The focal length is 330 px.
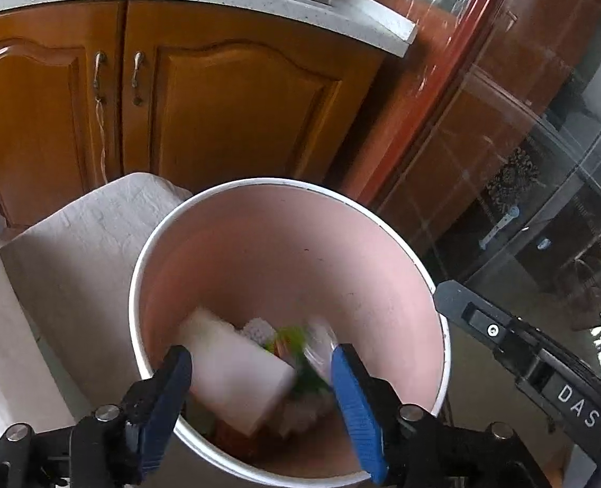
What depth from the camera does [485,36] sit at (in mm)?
367

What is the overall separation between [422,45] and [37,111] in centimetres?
75.5

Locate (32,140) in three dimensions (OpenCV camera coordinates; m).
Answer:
(-0.551, -0.235, 0.491)

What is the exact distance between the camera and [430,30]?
0.492 meters

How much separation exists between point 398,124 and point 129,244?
51.8cm

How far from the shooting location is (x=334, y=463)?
16.5 centimetres

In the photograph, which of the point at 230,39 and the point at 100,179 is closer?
the point at 230,39

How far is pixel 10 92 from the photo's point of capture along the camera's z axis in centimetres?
39.1

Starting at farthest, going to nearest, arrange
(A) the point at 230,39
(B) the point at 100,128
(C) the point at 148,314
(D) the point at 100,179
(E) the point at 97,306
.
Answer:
(D) the point at 100,179 → (B) the point at 100,128 → (A) the point at 230,39 → (E) the point at 97,306 → (C) the point at 148,314

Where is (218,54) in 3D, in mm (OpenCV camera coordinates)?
(-128, -326, 478)

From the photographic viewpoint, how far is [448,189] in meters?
0.467

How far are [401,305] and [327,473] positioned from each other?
0.141m

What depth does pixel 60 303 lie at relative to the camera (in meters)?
0.334

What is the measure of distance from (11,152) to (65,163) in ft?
0.473

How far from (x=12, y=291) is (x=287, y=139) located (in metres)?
0.573

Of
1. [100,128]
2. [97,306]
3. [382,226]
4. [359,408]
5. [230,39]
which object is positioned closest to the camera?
[359,408]

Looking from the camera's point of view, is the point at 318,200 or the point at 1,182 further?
the point at 1,182

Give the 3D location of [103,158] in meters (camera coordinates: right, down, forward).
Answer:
(-0.405, -0.189, 0.579)

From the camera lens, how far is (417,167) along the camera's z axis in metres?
0.544

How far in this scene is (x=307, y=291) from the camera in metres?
0.319

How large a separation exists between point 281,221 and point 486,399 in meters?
1.238

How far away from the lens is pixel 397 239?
246 millimetres

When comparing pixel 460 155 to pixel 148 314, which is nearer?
pixel 148 314
